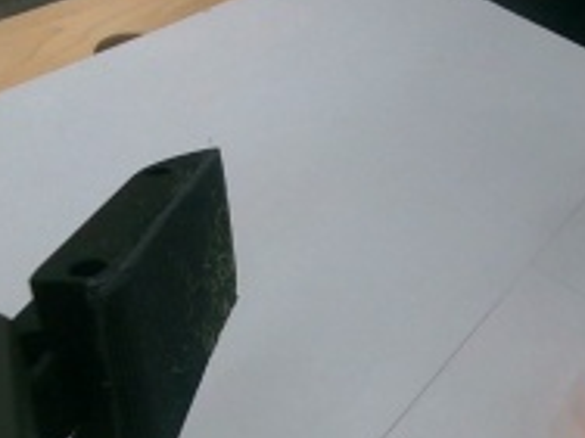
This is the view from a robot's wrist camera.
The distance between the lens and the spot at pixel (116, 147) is 15.8 in.
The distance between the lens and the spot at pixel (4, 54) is 19.6 in.
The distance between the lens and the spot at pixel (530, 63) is 19.8 in.
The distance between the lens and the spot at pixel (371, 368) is 11.9 in.
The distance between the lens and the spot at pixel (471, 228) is 14.5 in.
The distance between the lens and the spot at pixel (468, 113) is 17.7 in.
